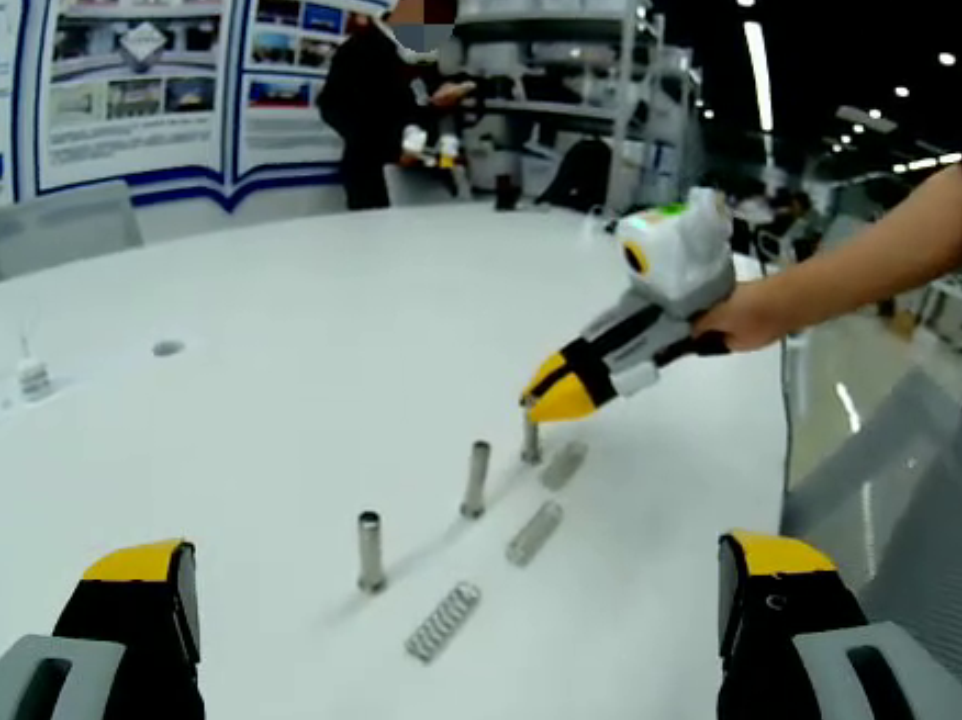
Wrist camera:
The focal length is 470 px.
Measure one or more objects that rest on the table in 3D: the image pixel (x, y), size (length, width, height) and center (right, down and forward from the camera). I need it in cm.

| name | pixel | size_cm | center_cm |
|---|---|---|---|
| metal cylindrical pin | [372, 578] | [1.3, 0.9, 5.7] | [-5.8, 10.8, 23.2] |

